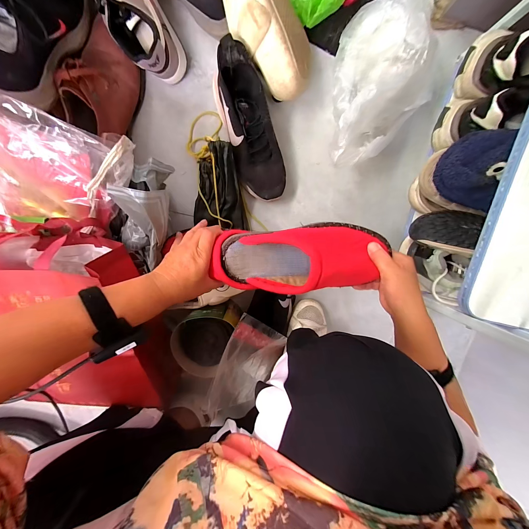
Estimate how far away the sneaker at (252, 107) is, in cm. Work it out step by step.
Edges: (227, 33), (269, 200)
Real size across the line of sight ≈ 33.6 cm
Size in pixels = √((269 - 227)² + (200 - 33)²) = 172 px
Focal length ≈ 230 px
Distance = focal length × real size / size in pixels = 230 × 33.6 / 172 = 44.9 cm
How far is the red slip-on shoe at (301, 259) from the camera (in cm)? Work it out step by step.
Edges: (210, 267), (392, 252)
Real size across the line of sight ≈ 26.2 cm
Size in pixels = √((392 - 210)² + (267 - 252)²) = 183 px
Distance = focal length × real size / size in pixels = 230 × 26.2 / 183 = 32.9 cm
